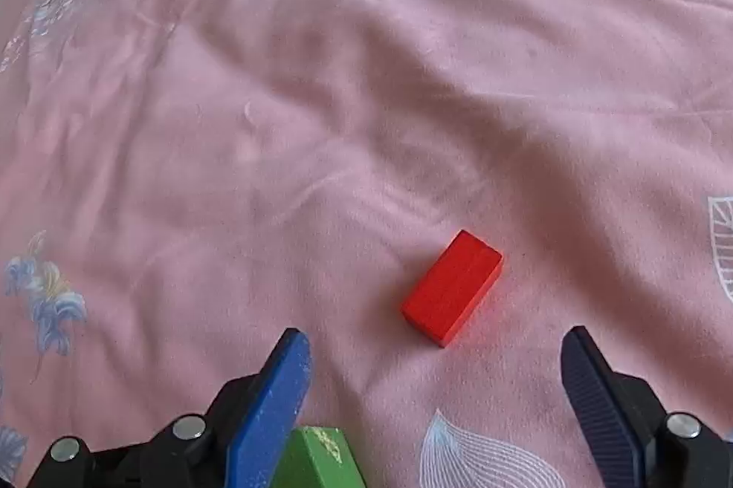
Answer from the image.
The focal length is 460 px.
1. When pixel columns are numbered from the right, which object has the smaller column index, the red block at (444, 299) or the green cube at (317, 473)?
the red block
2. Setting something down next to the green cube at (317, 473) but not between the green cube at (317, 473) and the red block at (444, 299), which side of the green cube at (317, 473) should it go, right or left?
left
